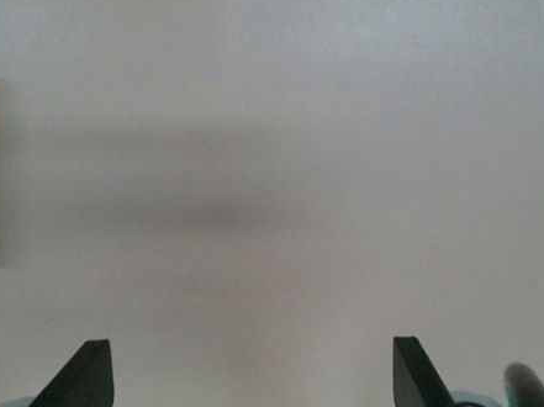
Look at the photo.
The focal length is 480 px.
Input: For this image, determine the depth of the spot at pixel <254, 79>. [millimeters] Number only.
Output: 566
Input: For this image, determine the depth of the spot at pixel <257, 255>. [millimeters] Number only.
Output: 629
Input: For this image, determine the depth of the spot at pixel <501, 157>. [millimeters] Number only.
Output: 573
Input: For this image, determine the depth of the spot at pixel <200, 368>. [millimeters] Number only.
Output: 682
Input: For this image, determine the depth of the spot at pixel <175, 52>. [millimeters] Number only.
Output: 563
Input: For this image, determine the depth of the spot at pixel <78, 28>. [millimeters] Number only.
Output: 562
